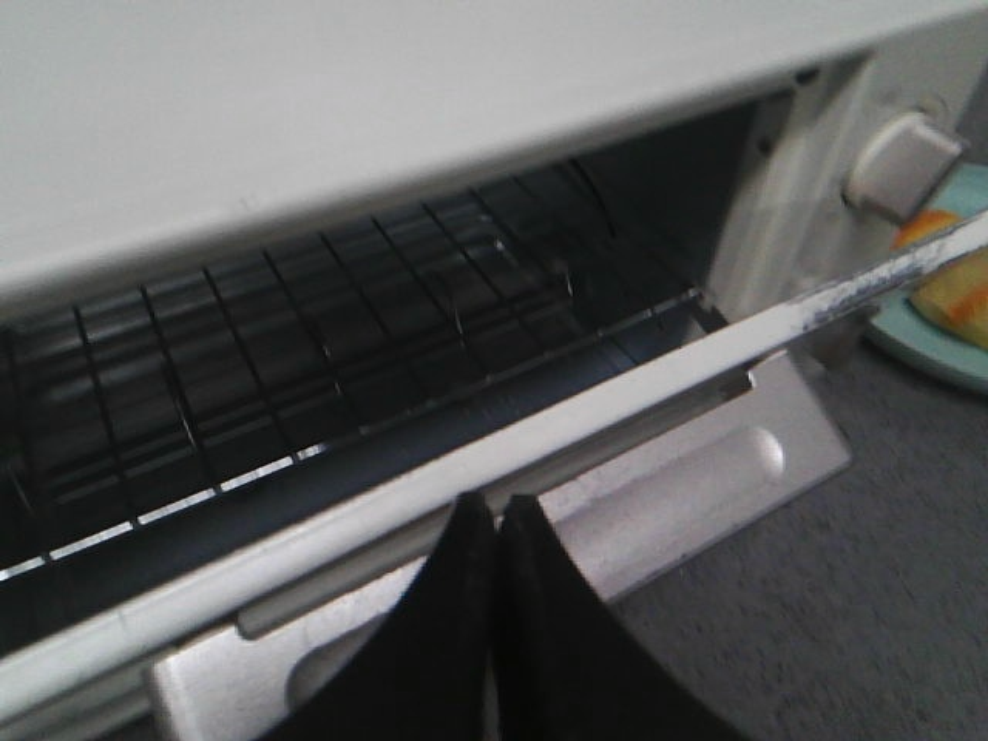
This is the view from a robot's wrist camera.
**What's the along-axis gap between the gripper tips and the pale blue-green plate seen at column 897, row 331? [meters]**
It's 0.253 meters.

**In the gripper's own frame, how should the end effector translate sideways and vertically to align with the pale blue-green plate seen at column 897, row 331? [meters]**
Go 0.201 meters right and 0.056 meters down.

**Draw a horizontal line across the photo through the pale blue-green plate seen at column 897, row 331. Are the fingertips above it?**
No.

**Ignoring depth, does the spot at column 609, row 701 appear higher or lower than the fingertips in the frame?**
The spot at column 609, row 701 is lower in the frame.

